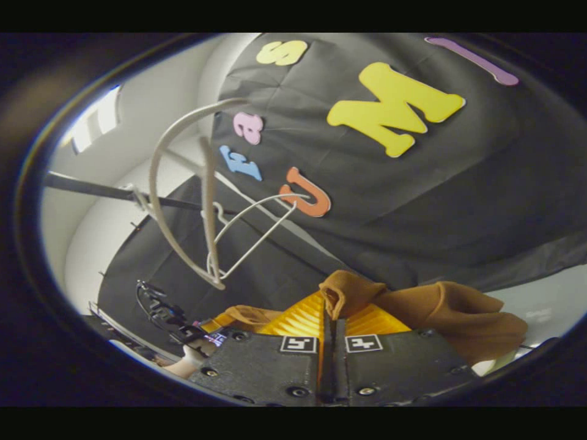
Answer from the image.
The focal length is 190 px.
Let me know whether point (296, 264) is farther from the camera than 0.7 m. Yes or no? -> Yes.
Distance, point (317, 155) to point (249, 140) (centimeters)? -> Roughly 37.6 cm.
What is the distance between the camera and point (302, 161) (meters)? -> Roughly 0.730 m.
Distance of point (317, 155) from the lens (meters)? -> Roughly 0.667 m.
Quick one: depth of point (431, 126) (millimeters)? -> Roughly 314 mm.
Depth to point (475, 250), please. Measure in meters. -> Roughly 0.477 m.
